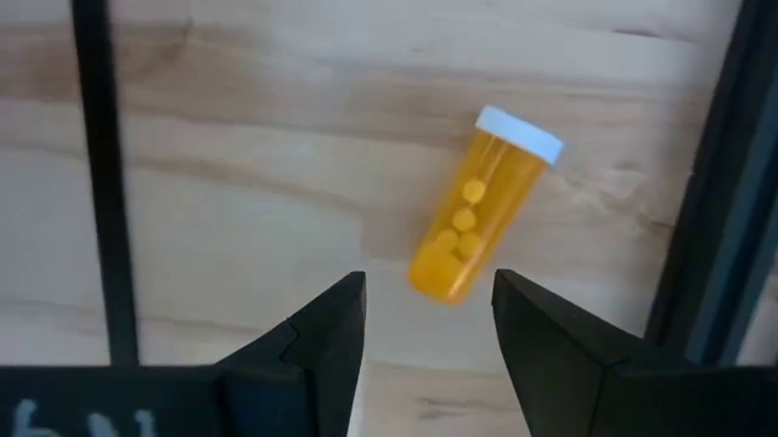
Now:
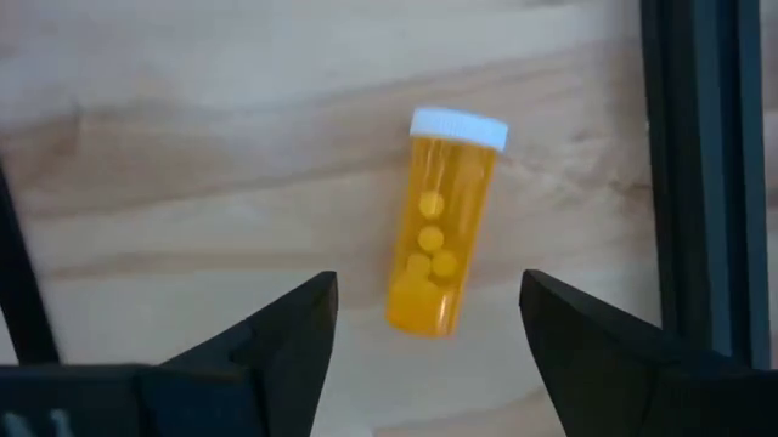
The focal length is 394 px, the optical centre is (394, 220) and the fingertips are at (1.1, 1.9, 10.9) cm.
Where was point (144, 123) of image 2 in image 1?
[241, 50]
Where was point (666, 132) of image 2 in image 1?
[705, 185]
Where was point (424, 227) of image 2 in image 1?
[461, 209]
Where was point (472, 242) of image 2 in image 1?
[500, 233]
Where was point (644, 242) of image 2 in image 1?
[650, 272]
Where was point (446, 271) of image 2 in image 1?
[470, 250]
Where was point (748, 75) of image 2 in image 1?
out of view
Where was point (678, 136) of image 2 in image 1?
[715, 192]
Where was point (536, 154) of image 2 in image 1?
[579, 172]
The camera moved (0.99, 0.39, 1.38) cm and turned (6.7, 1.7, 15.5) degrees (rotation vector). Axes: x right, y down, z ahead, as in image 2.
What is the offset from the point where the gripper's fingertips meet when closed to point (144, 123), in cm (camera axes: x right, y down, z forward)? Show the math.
Match in image 1: (241, 50)
Lens distortion: small
Corrected for the turn = (241, 50) rotated by (-6.7, -1.7, -15.5) degrees = (200, 147)
Shift in x = 200 - 144 = 56 px
Pixels from centre = 200 - 394 = -194 px
Depth = (focal length × move right - pixels from centre × move ahead) / shift = (394 × 0.99 - (-194) × 1.38) / 56 = (390.06 - (-267.72)) / 56 = 657.78 / 56 = 11.7 cm
Right of the camera = (x - centre x) × depth / focal length = (144 - 394) × 11.7 / 394 = -7.4 cm
Down from the camera = (y - centre y) × depth / focal length = (123 - 220) × 11.7 / 394 = -2.9 cm
Offset = (right, down, depth) - fingertips = (-7.4, -2.9, 11.7) - (1.1, 1.9, 10.9) = (-8.5, -4.8, 0.8) cm
Is that point where the fingertips would close? no
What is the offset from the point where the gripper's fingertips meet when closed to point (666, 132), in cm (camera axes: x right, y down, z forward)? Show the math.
Match in image 1: (705, 185)
Lens distortion: small
Corrected for the turn = (705, 185) rotated by (-6.7, -1.7, -15.5) degrees = (668, 154)
Shift in y = 154 - 132 = 22 px
Pixels from centre = 154 - 220 = -66 px
Depth = (focal length × move down - pixels from centre × move ahead) / shift = (394 × 0.39 - (-66) × 1.38) / 22 = (153.66 - (-91.08)) / 22 = 244.74 / 22 = 11.1 cm
Right of the camera = (x - centre x) × depth / focal length = (666 - 394) × 11.1 / 394 = 7.7 cm
Down from the camera = (y - centre y) × depth / focal length = (132 - 220) × 11.1 / 394 = -2.5 cm
Offset = (right, down, depth) - fingertips = (7.7, -2.5, 11.1) - (1.1, 1.9, 10.9) = (6.6, -4.4, 0.2) cm
Is that point where the fingertips would close? no
